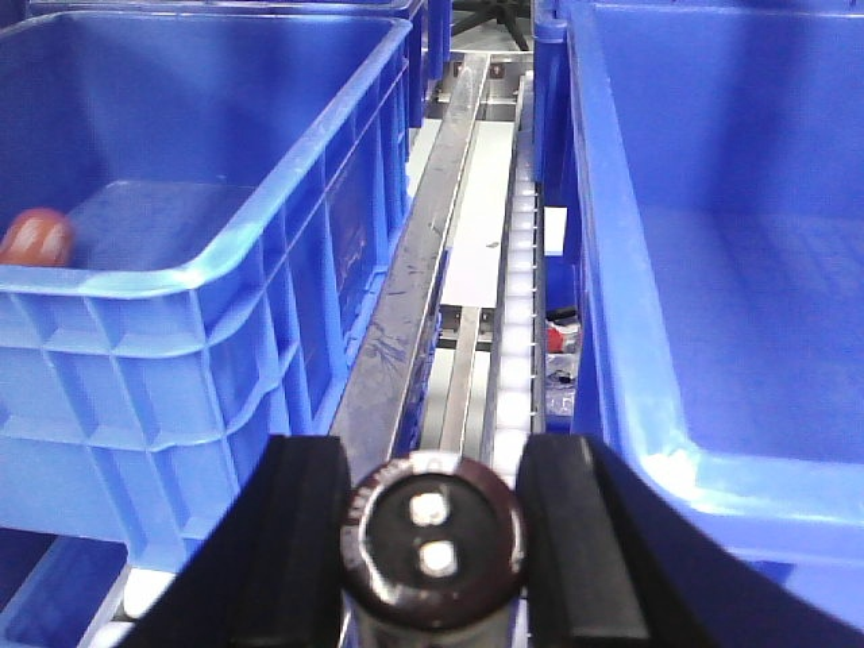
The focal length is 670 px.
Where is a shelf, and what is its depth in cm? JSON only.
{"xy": [407, 339], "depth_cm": 44.1}
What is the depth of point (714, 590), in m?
0.072
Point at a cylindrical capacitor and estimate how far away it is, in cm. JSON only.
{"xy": [432, 547], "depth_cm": 9.2}
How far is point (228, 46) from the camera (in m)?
0.591
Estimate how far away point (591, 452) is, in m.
0.109
